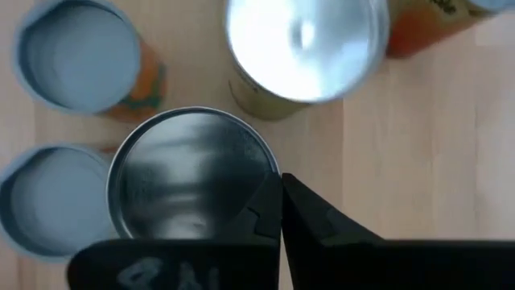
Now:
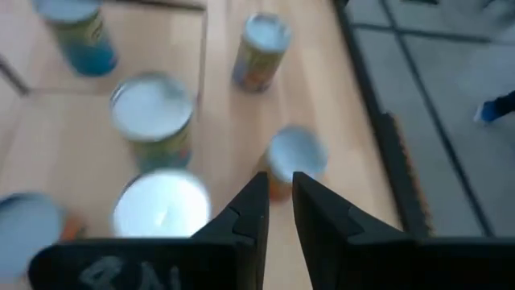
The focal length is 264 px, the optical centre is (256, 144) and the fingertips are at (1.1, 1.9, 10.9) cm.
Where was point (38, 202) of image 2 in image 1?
[110, 15]
